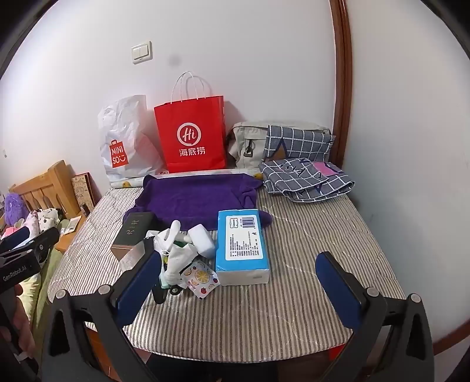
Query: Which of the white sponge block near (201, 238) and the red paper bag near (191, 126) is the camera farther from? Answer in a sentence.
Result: Between the white sponge block near (201, 238) and the red paper bag near (191, 126), the object deeper in the scene is the red paper bag.
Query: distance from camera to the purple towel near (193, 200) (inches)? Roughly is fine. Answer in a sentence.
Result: Along the camera's viewing axis, the purple towel near (193, 200) is 21 in out.
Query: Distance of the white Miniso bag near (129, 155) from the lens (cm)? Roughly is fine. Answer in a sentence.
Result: The white Miniso bag near (129, 155) has a depth from the camera of 54 cm.
